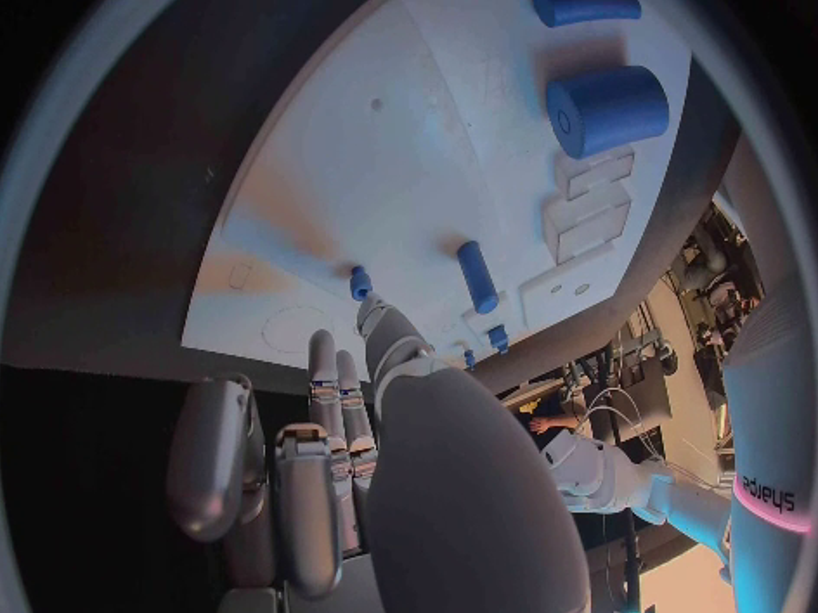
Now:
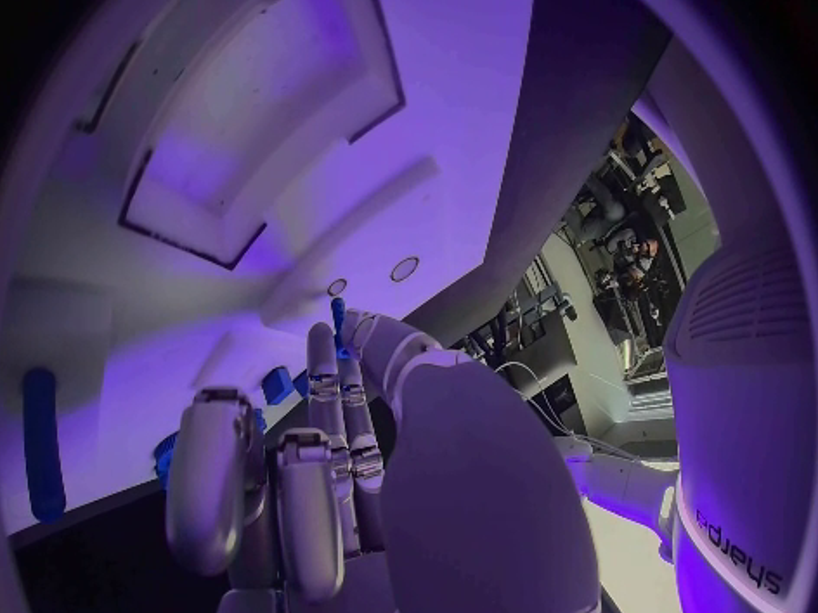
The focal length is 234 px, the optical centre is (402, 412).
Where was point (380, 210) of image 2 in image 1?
[588, 259]
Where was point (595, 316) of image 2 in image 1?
[694, 372]
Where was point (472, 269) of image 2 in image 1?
[606, 298]
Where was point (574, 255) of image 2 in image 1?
[678, 303]
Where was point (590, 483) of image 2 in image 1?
[671, 506]
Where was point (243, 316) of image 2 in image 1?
[517, 285]
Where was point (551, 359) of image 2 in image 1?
[648, 406]
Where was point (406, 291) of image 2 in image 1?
[572, 304]
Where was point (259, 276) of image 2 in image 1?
[536, 270]
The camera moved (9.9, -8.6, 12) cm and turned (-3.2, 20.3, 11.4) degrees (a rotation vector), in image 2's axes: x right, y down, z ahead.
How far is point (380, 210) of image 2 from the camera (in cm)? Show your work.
In image 1: (588, 259)
Lens distortion: too large to triangulate
Estimated depth ≈ 9.2 cm
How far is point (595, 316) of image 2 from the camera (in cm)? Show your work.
In image 1: (694, 372)
Lens distortion: too large to triangulate
Estimated depth ≈ 233.1 cm
